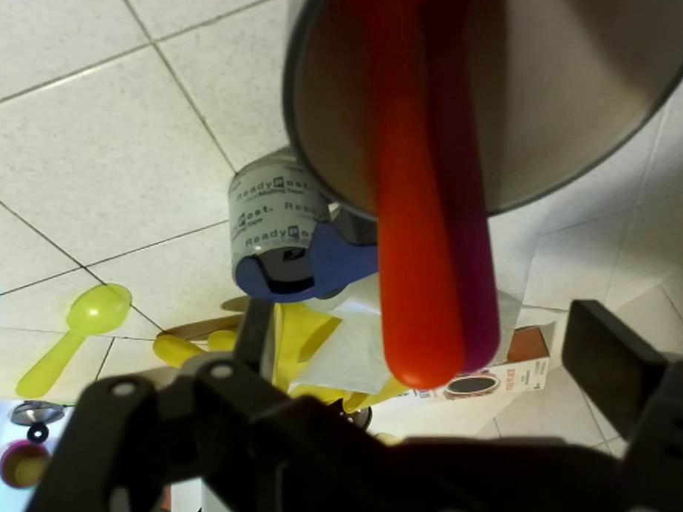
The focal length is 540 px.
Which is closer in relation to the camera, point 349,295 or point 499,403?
point 349,295

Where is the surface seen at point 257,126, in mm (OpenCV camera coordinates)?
(-39, -59, 247)

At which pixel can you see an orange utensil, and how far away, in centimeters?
[421,288], 14.7 centimeters

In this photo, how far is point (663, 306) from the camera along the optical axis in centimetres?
45.4

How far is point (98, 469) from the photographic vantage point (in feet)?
0.275

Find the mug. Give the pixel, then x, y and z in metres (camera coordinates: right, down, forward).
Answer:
(566,140), at (0.061, -0.032, 0.152)

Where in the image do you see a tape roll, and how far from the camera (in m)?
(278, 207), 0.245 m

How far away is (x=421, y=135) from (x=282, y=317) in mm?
212

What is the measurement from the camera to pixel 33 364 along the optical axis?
375 millimetres

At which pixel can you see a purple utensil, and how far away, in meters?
(483, 318), 0.154 meters

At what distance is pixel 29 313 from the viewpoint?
32.7cm

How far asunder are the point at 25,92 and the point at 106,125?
32 mm

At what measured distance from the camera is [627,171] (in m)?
0.326

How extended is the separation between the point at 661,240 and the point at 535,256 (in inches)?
3.82

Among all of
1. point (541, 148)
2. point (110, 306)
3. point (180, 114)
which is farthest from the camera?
point (110, 306)

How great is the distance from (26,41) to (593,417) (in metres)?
0.502

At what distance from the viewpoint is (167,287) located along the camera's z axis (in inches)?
13.15

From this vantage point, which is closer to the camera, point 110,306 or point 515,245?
point 110,306

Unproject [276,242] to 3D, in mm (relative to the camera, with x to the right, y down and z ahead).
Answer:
(-29, -6, 238)

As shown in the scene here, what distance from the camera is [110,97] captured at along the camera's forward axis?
0.721 feet

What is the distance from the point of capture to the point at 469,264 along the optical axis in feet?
0.500
